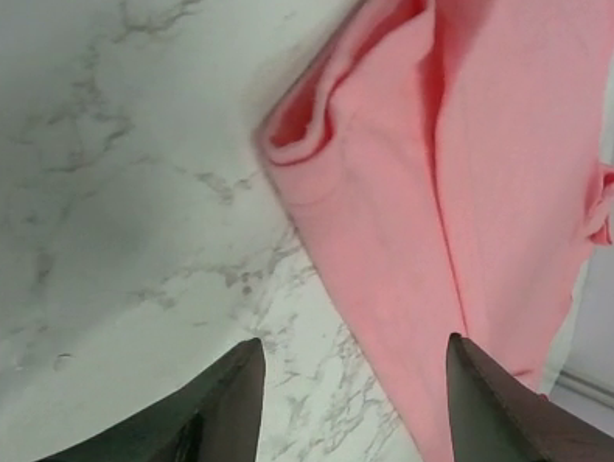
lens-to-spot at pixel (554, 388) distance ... 99 centimeters
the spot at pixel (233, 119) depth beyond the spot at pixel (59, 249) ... 3 centimeters
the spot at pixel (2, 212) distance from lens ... 12 centimeters
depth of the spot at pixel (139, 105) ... 14 centimeters
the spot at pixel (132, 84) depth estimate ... 14 centimeters
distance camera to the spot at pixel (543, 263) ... 54 centimeters
